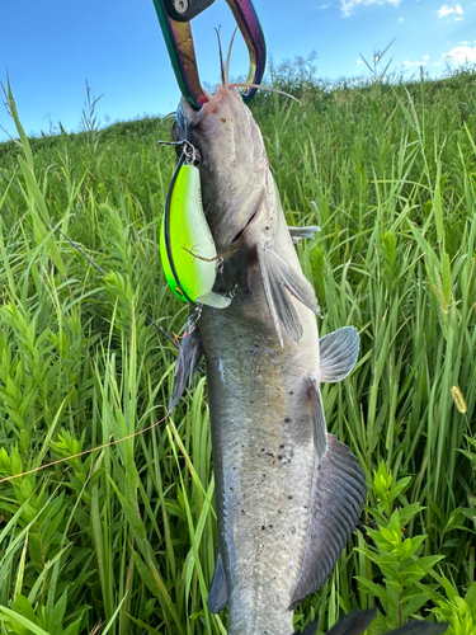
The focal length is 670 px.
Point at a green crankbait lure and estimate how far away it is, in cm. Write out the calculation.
Pixel: (188, 238)
Opposite edges: (184, 144), (196, 302)
Span in the image = sqrt((196 - 184)**2 + (302 - 144)**2) = 158 px
Actual span ~ 7.0 cm
Depth = focal length * actual span / span in the image = 670 * 7.0 / 158 = 29.7 cm
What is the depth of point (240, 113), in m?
0.310
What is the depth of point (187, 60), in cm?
27.7
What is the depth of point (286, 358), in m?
0.330
